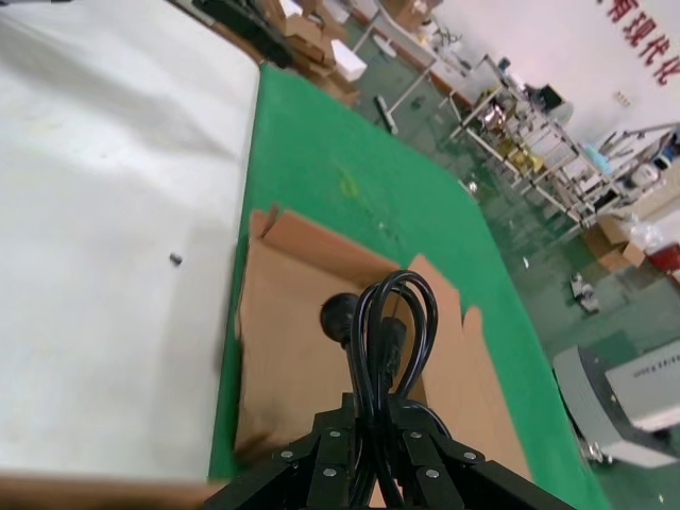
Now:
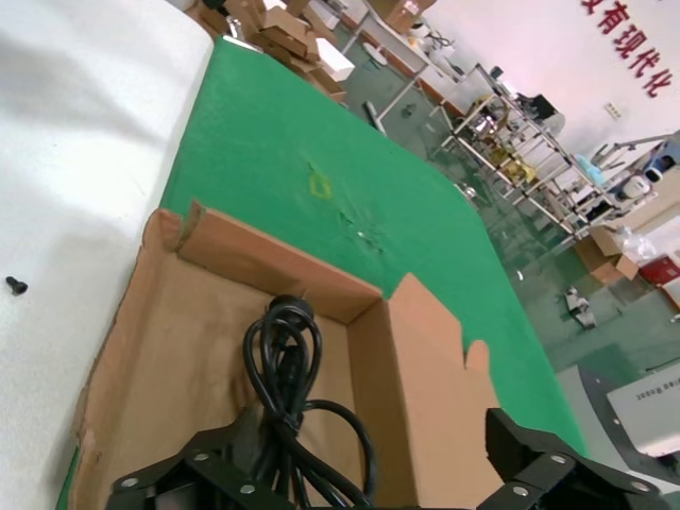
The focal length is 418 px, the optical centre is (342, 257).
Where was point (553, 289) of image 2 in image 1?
[559, 276]
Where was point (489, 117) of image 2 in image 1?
[497, 107]
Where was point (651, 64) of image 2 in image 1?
[662, 51]
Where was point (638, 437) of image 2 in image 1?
[633, 412]
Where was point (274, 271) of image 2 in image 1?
[325, 251]
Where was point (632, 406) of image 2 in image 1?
[630, 385]
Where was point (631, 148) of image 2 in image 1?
[640, 136]
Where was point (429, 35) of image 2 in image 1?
[438, 32]
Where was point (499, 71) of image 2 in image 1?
[507, 63]
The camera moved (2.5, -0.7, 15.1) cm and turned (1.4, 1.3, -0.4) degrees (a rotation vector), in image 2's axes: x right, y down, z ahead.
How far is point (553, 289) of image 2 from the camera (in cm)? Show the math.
In image 1: (559, 276)
Lens distortion: small
Without the rotation = (559, 276) rotated by (-1.4, -1.3, 0.4) degrees = (547, 287)
Parallax in x = 547 − 553 = -6 px, too small to triangulate
Estimated depth ≈ 360.3 cm
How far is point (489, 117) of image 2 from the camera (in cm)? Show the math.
In image 1: (497, 107)
Lens distortion: small
Without the rotation = (497, 107) rotated by (-1.4, -1.3, 0.4) degrees = (486, 121)
Parallax in y = 121 − 117 = 4 px, too small to triangulate
Estimated depth ≈ 456.9 cm
